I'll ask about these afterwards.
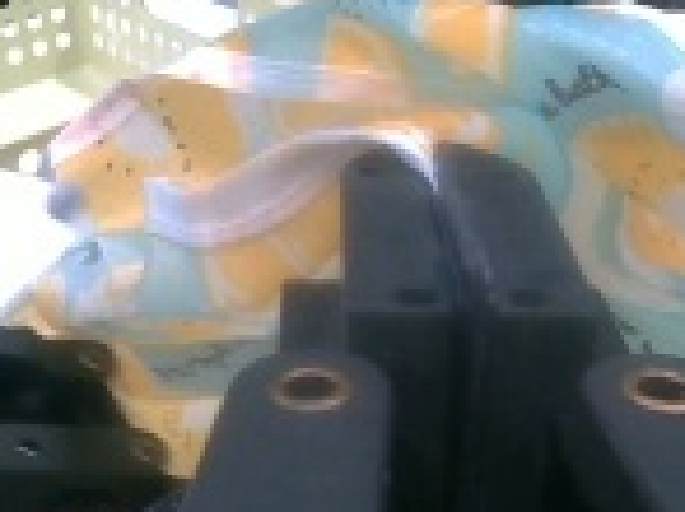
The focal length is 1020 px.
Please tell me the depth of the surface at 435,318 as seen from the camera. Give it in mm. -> 84mm
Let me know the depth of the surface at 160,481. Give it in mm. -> 190mm
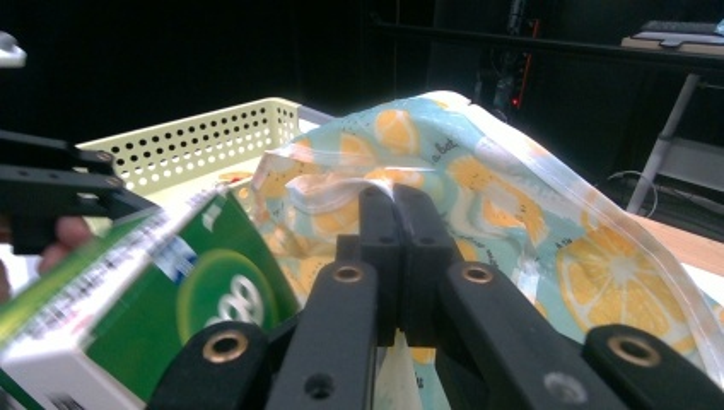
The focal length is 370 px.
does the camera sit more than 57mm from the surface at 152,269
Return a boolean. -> true
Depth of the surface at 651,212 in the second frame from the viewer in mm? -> 1451mm
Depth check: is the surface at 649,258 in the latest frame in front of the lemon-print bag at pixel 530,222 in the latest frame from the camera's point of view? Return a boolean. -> true
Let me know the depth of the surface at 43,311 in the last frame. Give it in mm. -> 109mm
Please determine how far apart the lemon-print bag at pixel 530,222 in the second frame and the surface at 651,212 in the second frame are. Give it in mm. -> 1700mm
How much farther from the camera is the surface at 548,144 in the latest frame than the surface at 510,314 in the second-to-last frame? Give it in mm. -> 1708mm
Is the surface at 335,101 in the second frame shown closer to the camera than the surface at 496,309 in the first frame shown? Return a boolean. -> false
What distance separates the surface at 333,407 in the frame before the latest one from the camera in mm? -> 73mm
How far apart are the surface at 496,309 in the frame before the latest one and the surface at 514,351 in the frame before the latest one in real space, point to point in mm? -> 4mm
